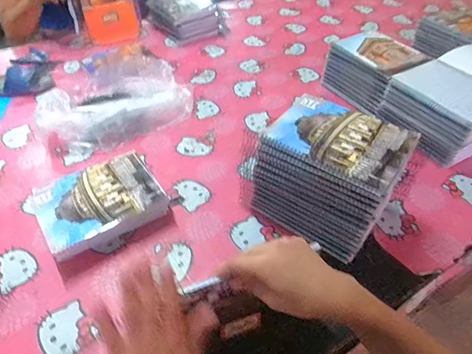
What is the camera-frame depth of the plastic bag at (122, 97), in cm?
85.0
